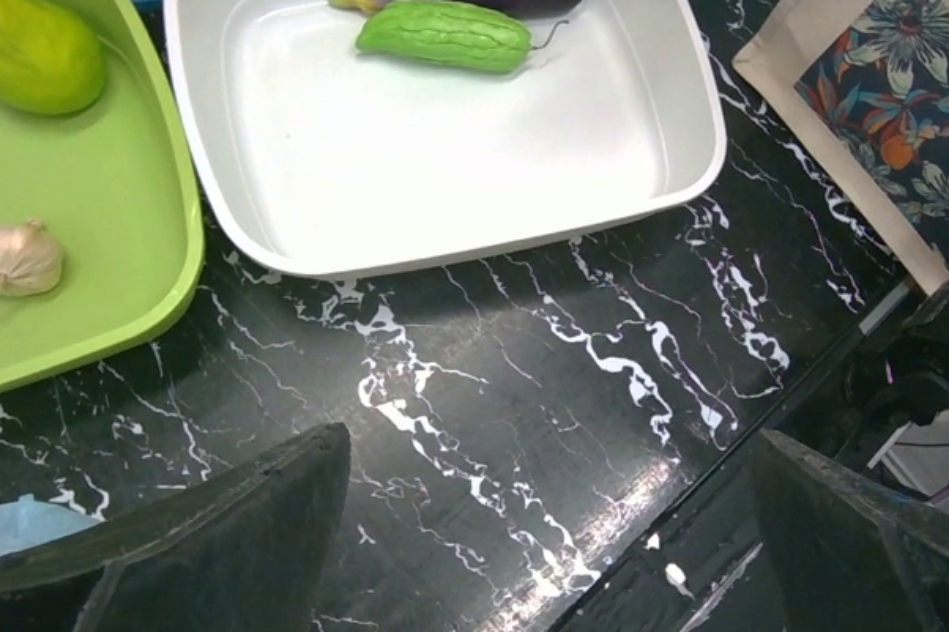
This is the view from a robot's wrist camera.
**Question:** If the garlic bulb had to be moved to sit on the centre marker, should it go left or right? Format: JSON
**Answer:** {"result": "right"}

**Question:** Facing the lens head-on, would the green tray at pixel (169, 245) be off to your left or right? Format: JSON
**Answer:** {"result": "right"}

